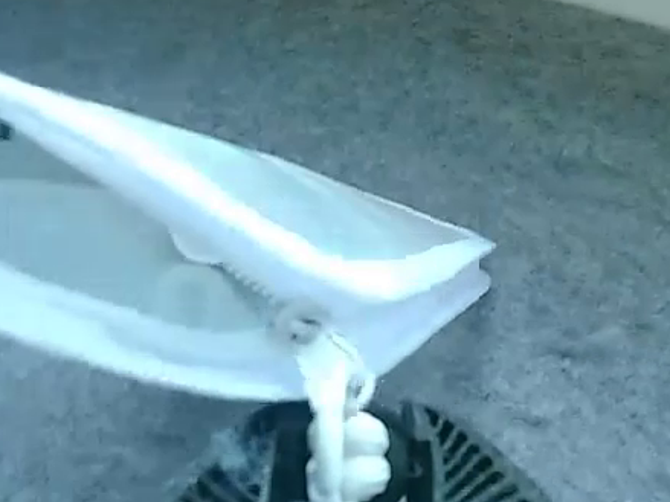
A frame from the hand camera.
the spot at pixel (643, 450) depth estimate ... 22 cm
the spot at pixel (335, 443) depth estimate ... 11 cm
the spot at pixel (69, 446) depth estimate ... 25 cm
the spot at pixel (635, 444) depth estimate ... 23 cm
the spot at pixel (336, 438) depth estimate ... 11 cm
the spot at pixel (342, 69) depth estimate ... 36 cm
